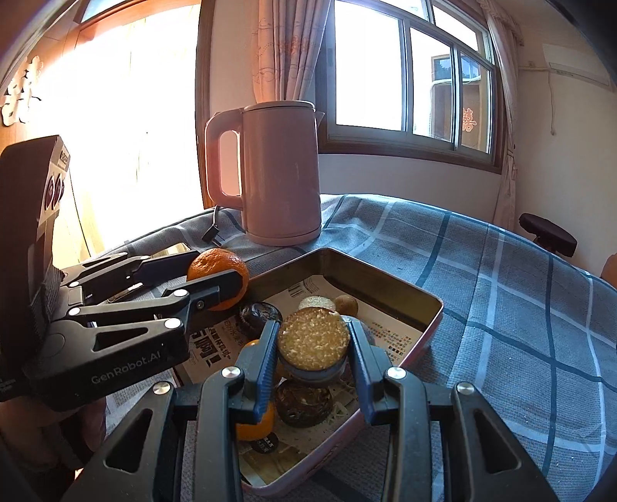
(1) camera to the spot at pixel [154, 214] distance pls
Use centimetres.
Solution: 113.8 cm.
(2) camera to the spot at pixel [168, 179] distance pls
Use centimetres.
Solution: 107.8 cm.
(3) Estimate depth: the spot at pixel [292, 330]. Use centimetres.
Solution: 10.8 cm.
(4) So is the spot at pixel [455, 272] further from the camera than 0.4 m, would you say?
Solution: No.
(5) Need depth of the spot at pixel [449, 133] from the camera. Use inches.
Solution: 53.1 in.
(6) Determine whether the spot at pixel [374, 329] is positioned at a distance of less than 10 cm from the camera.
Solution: No.
